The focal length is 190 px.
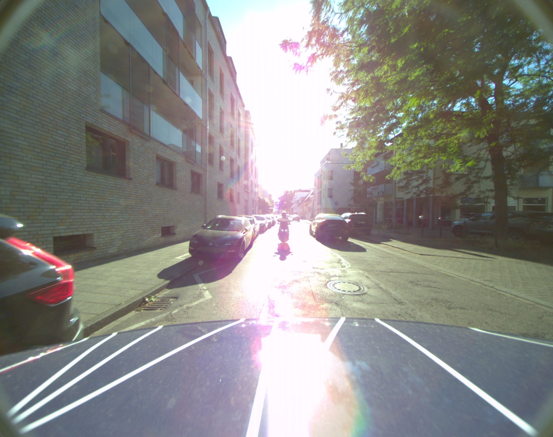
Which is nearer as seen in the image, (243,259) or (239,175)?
(243,259)

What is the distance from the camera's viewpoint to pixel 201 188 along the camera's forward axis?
11734 millimetres

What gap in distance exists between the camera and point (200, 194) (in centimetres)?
1172

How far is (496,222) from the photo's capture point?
8.98 m

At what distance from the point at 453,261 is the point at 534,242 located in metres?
4.78

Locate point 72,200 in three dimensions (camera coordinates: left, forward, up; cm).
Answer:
(513, 486, 51)

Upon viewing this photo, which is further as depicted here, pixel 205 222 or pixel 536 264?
pixel 205 222

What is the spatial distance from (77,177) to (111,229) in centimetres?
166

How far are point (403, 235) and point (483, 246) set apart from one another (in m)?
6.35

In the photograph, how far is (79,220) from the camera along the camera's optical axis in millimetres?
5015

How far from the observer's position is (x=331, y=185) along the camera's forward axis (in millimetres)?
31855

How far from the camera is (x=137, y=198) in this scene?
685cm

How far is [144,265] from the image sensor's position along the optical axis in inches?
234

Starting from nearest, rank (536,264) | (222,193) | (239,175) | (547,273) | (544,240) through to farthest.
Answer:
(547,273), (536,264), (544,240), (222,193), (239,175)

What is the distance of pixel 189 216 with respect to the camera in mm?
10309

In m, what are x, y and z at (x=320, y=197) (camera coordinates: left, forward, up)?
(-8.08, 36.16, 4.27)

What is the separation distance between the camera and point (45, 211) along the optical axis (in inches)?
171

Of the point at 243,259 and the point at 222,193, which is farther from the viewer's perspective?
the point at 222,193

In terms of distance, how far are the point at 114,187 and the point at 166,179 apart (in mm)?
2913

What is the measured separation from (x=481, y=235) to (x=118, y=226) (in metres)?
16.9

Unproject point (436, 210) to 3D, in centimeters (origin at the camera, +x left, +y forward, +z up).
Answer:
(-1346, 1649, 85)

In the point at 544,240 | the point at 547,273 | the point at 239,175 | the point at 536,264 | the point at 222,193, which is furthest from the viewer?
the point at 239,175

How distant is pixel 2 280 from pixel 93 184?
216 inches
